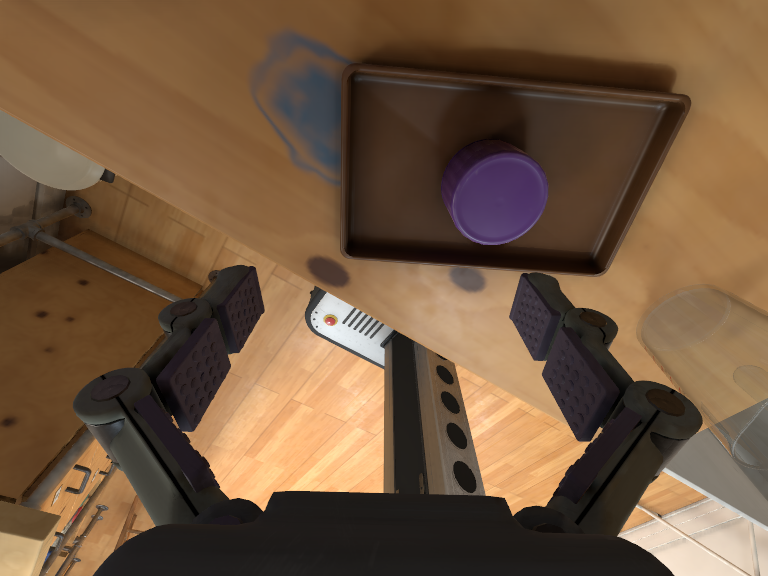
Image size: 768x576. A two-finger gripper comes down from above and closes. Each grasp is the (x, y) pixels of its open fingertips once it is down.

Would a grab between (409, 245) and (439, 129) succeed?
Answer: No

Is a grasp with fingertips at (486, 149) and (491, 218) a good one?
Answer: No

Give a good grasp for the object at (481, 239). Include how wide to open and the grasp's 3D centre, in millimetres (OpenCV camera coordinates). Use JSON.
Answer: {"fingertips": [[441, 227], [536, 139]], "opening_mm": 79, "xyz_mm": [67, -67, 219]}

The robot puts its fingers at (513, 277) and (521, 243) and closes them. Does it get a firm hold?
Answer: Yes

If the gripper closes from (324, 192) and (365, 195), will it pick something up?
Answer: Yes

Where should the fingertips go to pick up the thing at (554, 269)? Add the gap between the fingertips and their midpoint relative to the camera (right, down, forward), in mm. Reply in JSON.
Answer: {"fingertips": [[508, 108], [521, 55]], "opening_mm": 26, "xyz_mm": [76, -120, 193]}

